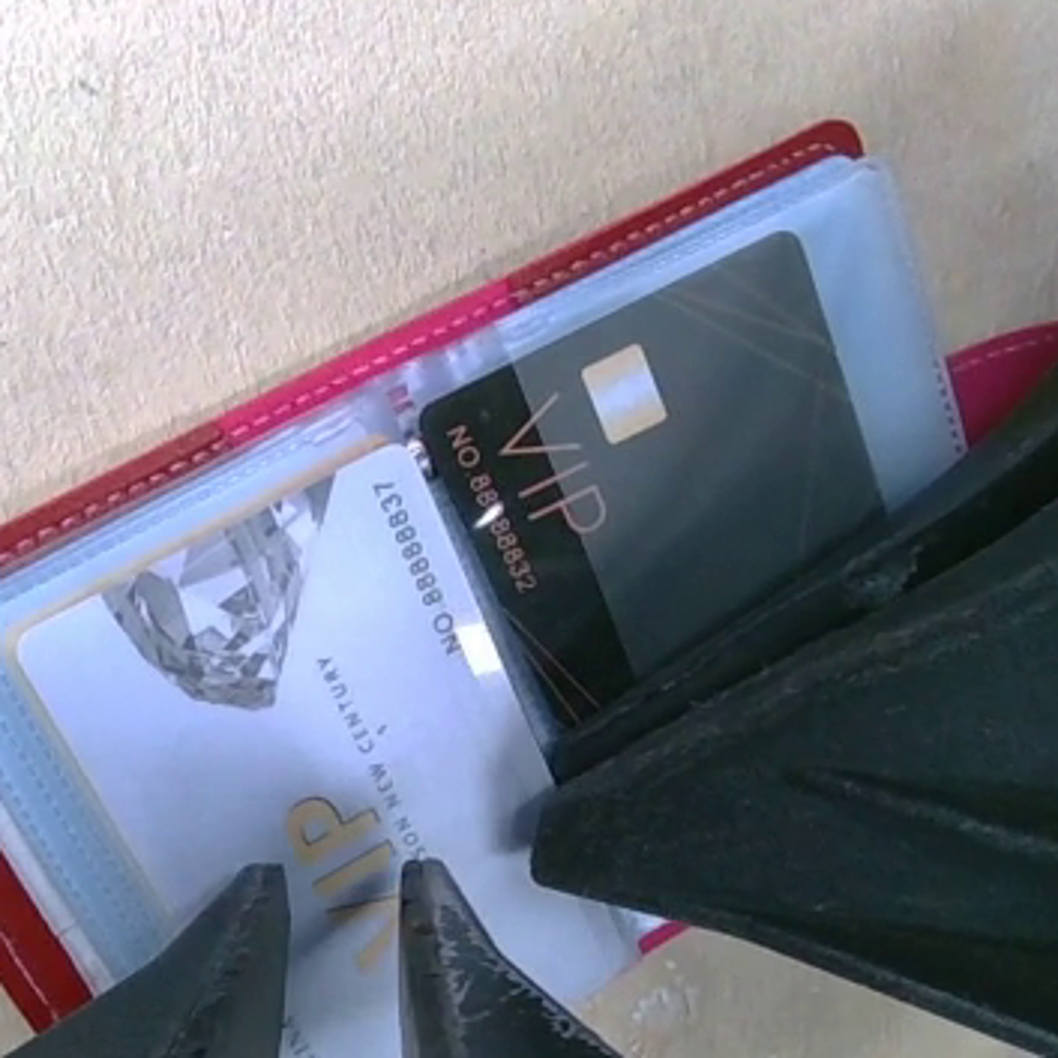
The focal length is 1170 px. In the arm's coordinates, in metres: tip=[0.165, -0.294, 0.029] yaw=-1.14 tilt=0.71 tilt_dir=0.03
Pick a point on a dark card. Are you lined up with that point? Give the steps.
Dark card: at (645, 472)
Spot straight below the gripper: (328, 872)
Gap right in the picture: about 0.043 m
Gap up in the picture: about 0.052 m
Picture right, in the arm's axes = (cos(yaw), sin(yaw)) = (cos(-1.14), sin(-1.14)) = (0.418, -0.909)
Picture up, in the arm's axes = (-sin(yaw), cos(yaw)) = (0.909, 0.418)
Move = gap right * picture right + gap up * picture up = 0.043 * (0.418, -0.909) + 0.052 * (0.909, 0.418) = (0.065, -0.017) m
Goal = tip + move = (0.165, -0.294) + (0.065, -0.017) = (0.230, -0.311) m
Distance to move = sqrt(0.065^2 + (-0.017)^2) = 0.067 m
Lined up (within 0.02 m)? 0.067 >= 0.02, so no
